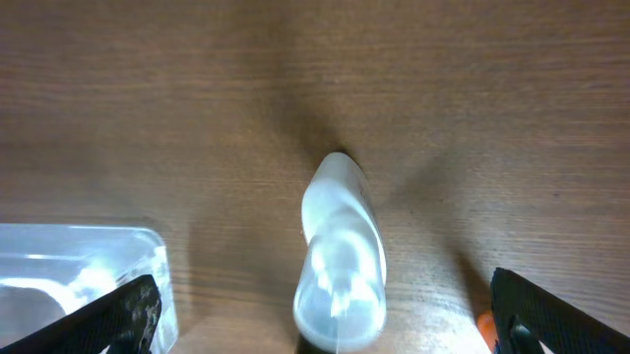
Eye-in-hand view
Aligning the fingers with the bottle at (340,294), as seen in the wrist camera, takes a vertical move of 20 mm down.
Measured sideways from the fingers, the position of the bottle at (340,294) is 11 mm to the right.
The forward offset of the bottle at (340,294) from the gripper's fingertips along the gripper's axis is 19 mm.
